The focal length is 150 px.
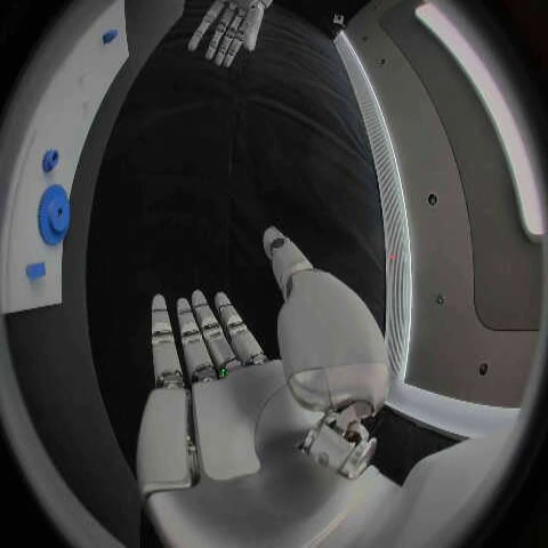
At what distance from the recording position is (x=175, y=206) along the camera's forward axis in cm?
52.5

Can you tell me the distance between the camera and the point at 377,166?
3.597 feet

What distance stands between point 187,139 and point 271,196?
0.46 meters

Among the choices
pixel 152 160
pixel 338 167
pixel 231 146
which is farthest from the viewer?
pixel 338 167

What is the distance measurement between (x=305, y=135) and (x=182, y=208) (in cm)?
80.4

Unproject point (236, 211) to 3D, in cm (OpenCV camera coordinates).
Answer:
(-14.0, -21.2, 62.6)

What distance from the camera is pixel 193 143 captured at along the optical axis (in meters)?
0.55

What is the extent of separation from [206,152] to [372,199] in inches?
48.64

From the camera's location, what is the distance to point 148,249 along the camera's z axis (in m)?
0.48

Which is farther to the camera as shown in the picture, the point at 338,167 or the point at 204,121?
the point at 338,167

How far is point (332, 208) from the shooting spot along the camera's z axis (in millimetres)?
849

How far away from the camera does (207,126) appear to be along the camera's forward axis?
576mm

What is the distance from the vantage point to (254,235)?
2.137 feet

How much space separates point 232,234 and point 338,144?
0.98 m

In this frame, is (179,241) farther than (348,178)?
No

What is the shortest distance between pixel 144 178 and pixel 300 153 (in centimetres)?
81.0

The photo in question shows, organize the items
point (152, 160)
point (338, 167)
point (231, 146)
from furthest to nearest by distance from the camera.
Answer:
point (338, 167) > point (231, 146) > point (152, 160)

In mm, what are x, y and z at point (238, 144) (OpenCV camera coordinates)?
(-154, -503, 637)

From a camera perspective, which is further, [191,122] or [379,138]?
[379,138]

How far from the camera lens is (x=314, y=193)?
2.619ft

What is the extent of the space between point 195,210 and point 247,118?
50.7cm

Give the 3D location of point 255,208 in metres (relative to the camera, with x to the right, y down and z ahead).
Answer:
(-0.065, -0.234, 0.658)

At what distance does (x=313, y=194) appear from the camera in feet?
2.61
